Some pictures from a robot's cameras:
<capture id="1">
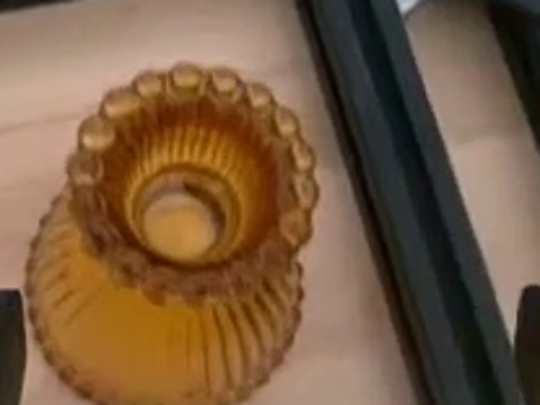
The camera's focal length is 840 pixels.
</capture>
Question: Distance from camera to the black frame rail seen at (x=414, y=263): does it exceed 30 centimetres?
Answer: No

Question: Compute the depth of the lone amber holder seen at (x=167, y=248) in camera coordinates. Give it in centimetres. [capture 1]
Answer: 13.4

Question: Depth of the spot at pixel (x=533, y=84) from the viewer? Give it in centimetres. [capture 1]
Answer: 23.8

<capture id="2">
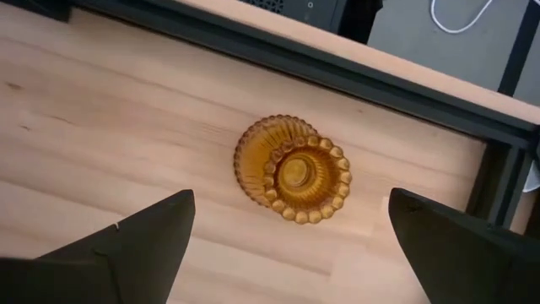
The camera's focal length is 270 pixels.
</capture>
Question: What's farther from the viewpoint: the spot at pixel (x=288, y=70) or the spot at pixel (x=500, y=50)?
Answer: spot at pixel (x=500, y=50)

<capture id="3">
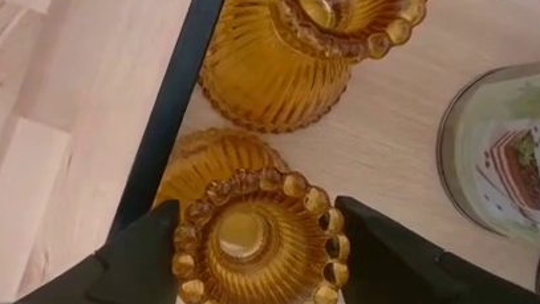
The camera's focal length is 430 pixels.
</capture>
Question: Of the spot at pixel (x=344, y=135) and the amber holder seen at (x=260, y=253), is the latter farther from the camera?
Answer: No

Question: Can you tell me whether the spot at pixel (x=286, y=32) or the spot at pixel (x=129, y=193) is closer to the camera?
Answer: spot at pixel (x=286, y=32)

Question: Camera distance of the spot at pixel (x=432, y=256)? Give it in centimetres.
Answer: 7.9

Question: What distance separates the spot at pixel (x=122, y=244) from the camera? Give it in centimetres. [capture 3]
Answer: 7.4

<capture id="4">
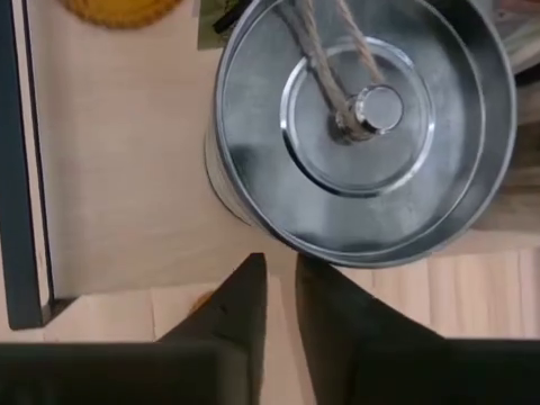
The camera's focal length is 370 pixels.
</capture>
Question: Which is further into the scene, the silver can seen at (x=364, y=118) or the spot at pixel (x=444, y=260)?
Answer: spot at pixel (x=444, y=260)

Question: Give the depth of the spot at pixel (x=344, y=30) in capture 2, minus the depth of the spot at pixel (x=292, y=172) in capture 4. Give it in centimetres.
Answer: 27.6

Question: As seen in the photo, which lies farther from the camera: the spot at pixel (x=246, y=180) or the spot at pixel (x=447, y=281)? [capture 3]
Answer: spot at pixel (x=246, y=180)

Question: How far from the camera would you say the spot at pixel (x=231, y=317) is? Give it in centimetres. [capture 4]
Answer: 6.5

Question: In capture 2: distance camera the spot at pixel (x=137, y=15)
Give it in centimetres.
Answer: 17.6

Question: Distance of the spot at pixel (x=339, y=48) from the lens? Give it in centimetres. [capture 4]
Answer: 9.7

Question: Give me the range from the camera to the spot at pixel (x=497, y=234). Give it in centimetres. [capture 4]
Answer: 19.8

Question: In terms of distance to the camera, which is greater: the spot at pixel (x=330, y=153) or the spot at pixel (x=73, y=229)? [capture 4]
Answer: spot at pixel (x=73, y=229)

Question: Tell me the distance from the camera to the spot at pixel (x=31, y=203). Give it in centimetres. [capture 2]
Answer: 19.4

